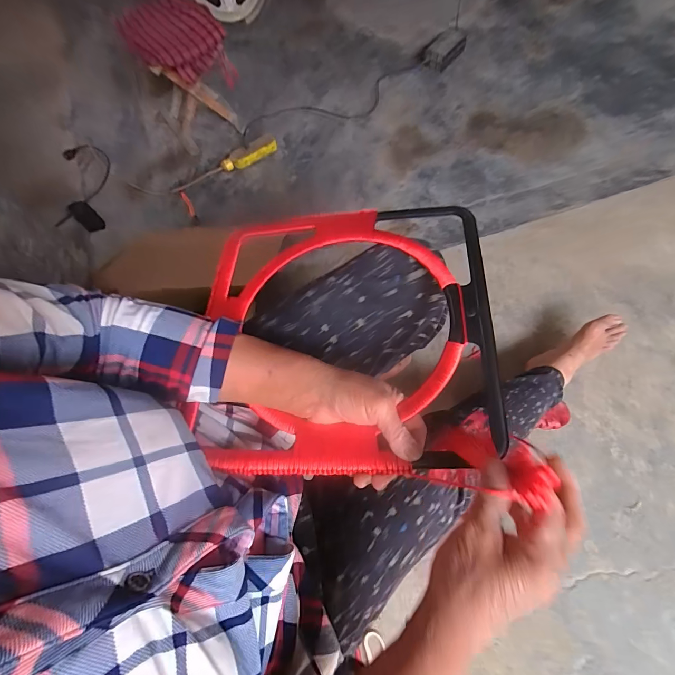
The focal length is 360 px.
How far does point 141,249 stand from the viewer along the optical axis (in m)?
1.145

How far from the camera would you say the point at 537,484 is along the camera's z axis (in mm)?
227

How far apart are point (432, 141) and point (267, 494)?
1276 millimetres

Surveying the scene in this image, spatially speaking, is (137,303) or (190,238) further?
(190,238)

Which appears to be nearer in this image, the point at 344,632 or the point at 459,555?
the point at 459,555

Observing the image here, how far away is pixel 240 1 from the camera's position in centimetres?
159.2

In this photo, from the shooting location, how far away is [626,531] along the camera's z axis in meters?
0.660

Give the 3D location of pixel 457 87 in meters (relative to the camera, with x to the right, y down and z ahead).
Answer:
(0.451, -0.906, 1.349)

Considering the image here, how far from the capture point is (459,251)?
997 mm

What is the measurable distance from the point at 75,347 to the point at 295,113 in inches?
52.85

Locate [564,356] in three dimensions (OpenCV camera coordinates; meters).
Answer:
(0.495, 0.044, 0.737)

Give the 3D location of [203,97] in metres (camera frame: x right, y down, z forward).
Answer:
(-0.431, -0.784, 1.287)

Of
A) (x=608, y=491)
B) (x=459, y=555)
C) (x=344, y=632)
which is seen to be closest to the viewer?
(x=459, y=555)

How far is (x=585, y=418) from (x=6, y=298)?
0.960 m

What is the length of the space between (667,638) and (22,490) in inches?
38.06

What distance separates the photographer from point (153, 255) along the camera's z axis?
1.153m

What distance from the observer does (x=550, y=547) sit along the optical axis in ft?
0.697

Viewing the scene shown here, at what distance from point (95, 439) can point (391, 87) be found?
160.3 centimetres

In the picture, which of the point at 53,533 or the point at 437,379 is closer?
the point at 53,533

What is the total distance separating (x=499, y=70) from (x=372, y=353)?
1.493 meters

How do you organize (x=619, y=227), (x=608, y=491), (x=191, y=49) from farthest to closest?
(x=191, y=49)
(x=619, y=227)
(x=608, y=491)

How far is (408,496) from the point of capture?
42.8cm

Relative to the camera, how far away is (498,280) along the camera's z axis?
924mm
